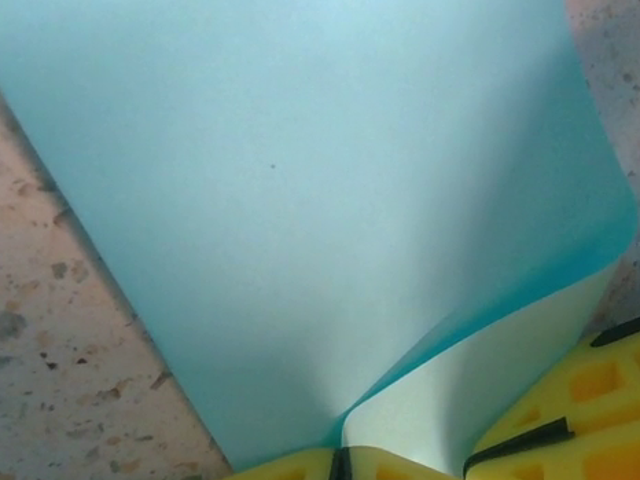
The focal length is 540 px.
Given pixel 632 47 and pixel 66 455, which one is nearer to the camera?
pixel 66 455

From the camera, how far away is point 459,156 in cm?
9.7

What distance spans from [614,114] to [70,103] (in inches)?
4.09

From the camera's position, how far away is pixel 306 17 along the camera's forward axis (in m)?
0.083

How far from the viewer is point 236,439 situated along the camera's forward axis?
83 mm

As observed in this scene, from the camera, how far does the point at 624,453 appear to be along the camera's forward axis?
0.264ft

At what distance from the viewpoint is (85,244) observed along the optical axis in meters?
0.073

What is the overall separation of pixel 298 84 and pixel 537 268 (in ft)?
0.200

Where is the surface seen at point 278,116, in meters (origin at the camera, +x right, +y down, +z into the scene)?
(-0.006, -0.018, 0.082)

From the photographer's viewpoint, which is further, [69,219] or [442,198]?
[442,198]

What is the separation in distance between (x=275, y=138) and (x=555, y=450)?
0.228 feet

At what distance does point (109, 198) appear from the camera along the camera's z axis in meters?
0.073

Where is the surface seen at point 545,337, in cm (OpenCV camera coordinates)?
(4.8, 2.1, 11.0)

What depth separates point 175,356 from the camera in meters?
0.078

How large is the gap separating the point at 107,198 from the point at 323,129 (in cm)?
3.4

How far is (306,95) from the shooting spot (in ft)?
0.274

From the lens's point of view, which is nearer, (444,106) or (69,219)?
(69,219)

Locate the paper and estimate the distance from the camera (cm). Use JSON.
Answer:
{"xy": [305, 179], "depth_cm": 8.5}
